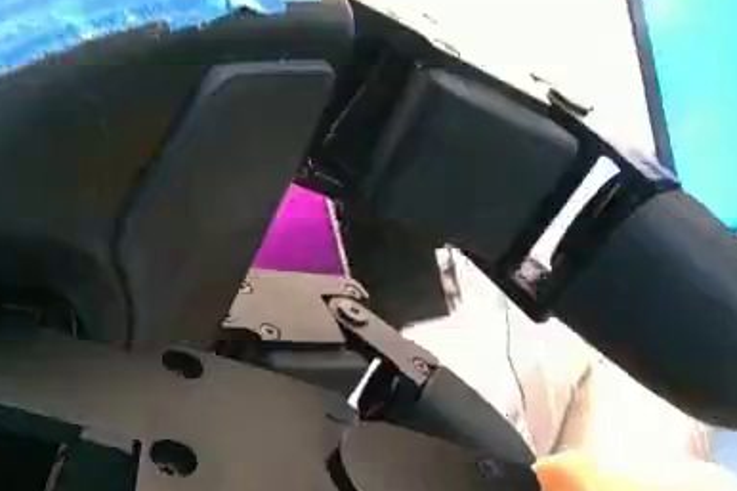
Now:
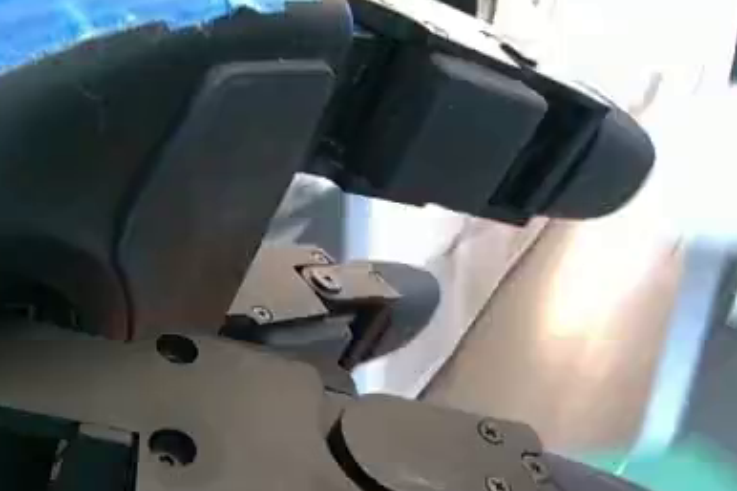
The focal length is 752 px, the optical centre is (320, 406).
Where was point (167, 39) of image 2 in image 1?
on the gripper
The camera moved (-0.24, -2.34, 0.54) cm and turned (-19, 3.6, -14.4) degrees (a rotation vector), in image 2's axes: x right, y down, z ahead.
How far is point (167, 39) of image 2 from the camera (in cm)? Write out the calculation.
Same point in image 1: it moves with the camera, so can't triangulate
Estimated depth ≈ 5.7 cm
